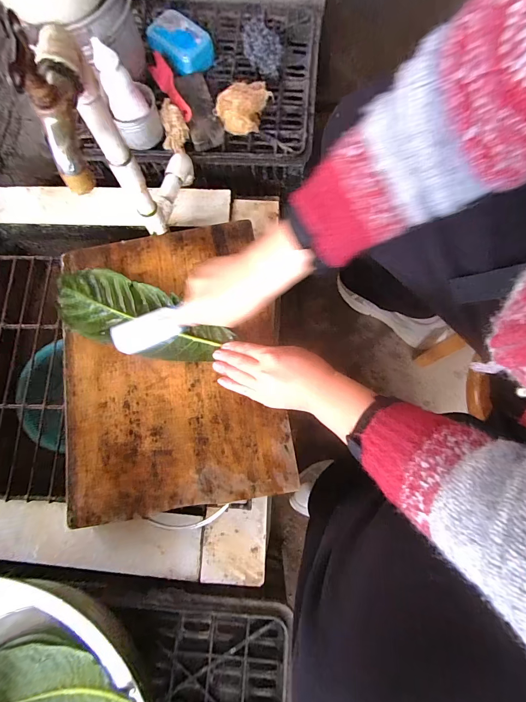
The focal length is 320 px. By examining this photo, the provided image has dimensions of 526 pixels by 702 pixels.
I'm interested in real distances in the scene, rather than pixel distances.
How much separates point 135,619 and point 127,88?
0.734 metres

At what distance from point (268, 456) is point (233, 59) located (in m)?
0.721

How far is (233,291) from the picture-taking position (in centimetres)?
37.6

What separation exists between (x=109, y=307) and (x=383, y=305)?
519mm

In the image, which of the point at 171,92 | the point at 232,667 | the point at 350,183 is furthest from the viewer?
the point at 171,92

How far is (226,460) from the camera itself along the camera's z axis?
1.348 ft

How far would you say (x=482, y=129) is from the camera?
20.8 centimetres

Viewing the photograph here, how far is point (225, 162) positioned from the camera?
1.789ft

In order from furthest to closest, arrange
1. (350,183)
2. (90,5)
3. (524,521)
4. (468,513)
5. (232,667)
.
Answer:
(90,5)
(232,667)
(350,183)
(468,513)
(524,521)

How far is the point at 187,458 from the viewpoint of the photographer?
412 millimetres

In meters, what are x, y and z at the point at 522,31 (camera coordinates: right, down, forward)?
(0.138, -0.169, 0.168)

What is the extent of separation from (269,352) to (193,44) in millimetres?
569

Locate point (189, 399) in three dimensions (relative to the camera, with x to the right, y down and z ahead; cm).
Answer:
(-10.0, 6.6, 43.1)

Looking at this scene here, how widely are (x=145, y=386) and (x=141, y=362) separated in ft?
0.113

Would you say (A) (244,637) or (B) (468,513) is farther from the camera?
(A) (244,637)

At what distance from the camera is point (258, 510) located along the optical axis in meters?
0.425

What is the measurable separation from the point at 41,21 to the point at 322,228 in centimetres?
51.5

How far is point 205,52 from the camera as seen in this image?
56.1 centimetres

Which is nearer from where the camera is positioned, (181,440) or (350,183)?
(350,183)

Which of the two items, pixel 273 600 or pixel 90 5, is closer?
pixel 273 600

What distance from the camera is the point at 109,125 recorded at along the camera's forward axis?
312mm

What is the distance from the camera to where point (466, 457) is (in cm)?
23.5

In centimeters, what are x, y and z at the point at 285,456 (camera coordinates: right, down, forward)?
(2.9, 13.7, 41.0)
